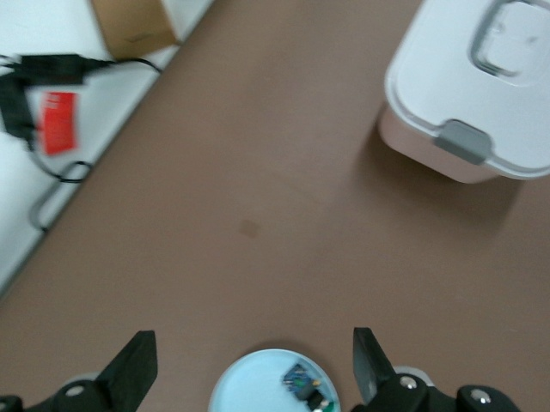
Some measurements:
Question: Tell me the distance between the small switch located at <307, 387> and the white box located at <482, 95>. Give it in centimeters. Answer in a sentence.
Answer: The small switch located at <307, 387> and the white box located at <482, 95> are 44.5cm apart.

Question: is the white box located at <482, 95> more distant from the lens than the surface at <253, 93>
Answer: No.

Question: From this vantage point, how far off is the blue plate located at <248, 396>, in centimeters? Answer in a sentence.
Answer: The distance from the camera to the blue plate located at <248, 396> is 49.1cm.

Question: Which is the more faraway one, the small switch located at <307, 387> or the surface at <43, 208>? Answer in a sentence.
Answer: Between the small switch located at <307, 387> and the surface at <43, 208>, the one lying at greater depth is the surface at <43, 208>.

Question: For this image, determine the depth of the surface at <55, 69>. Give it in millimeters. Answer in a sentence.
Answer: From where the picture was taken, the surface at <55, 69> is about 480mm away.

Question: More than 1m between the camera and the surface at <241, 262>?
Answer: No.

